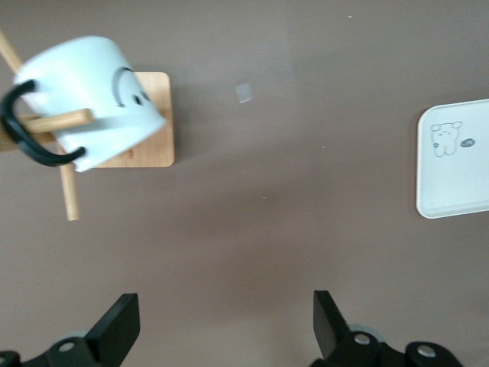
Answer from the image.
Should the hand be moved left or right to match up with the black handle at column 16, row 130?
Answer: Left.
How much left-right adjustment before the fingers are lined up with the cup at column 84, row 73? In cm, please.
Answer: Left by 11.2 cm.
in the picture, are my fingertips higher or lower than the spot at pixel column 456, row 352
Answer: Higher.
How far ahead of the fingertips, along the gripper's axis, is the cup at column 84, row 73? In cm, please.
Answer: 6.9 cm.
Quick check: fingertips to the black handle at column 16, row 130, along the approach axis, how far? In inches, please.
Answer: 1.9 in.
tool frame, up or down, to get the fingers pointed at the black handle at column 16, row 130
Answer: Up.
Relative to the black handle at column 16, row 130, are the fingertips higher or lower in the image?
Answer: Lower.
